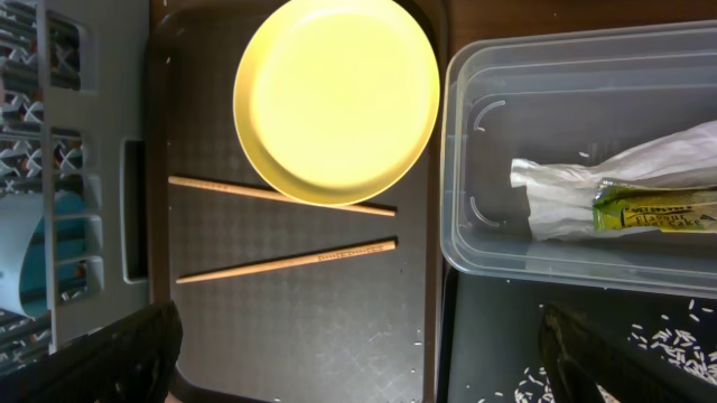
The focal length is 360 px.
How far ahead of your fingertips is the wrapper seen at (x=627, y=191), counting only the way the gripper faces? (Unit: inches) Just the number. 6.2
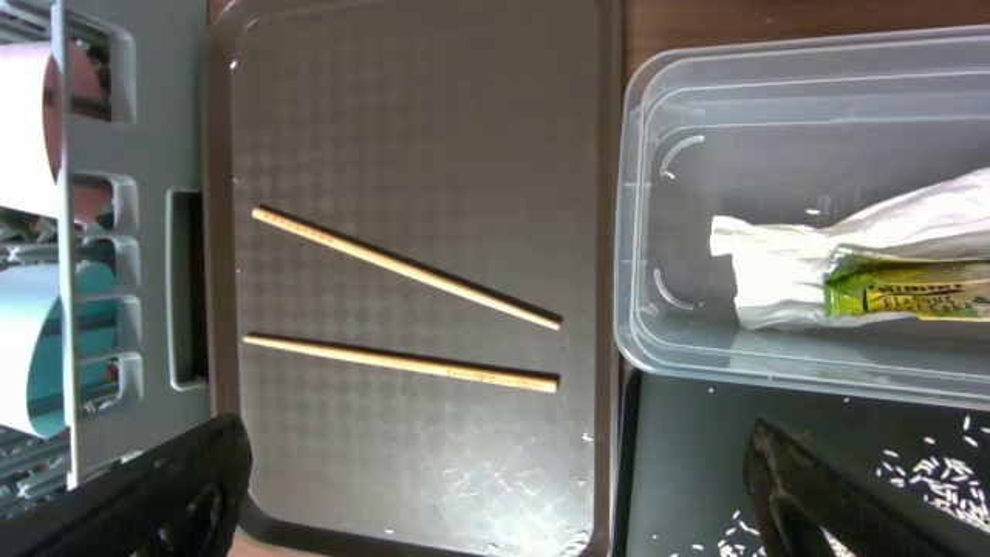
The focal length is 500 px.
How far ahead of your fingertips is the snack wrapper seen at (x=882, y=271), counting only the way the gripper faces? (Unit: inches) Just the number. 6.0
